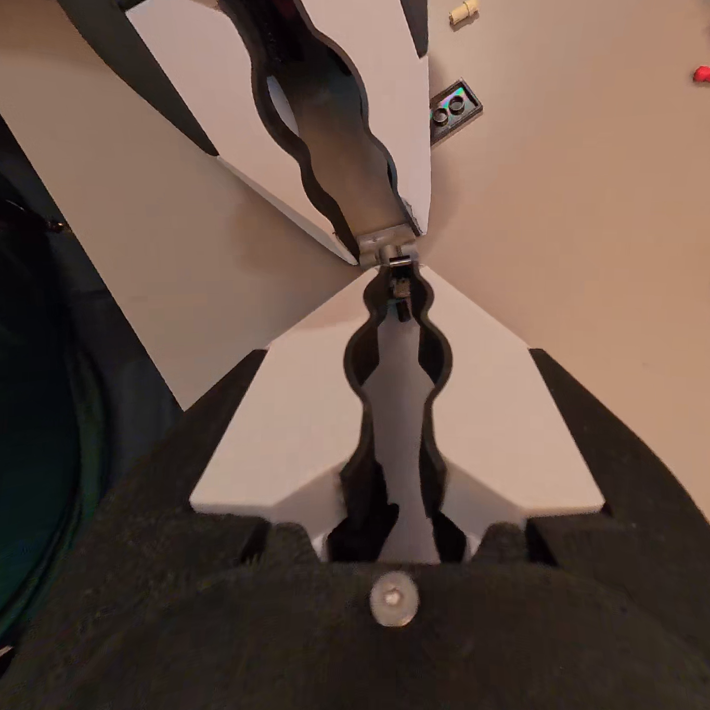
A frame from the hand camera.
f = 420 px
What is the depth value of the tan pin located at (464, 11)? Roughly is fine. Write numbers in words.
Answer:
six inches
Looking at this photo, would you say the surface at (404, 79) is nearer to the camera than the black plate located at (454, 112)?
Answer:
yes
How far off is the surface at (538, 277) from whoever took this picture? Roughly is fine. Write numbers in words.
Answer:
six inches
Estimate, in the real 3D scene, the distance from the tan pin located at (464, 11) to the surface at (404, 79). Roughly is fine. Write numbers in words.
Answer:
three inches
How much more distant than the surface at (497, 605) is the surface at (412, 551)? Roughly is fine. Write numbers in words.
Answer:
five inches
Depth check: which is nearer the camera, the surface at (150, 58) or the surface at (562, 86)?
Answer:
the surface at (150, 58)
